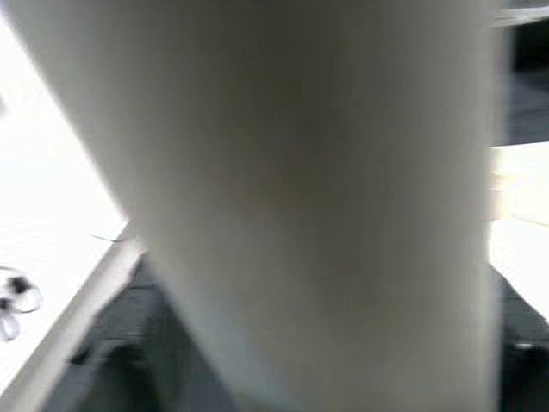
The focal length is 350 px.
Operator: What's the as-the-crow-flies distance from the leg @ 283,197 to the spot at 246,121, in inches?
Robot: 0.4 inches
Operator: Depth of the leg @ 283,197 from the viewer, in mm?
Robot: 43 millimeters
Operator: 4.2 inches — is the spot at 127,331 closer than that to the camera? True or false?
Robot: True
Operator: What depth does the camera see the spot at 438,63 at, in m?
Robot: 0.039 meters
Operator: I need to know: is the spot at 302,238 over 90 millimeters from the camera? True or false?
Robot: False
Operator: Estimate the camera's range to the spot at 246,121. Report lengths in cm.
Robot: 4.0 centimeters
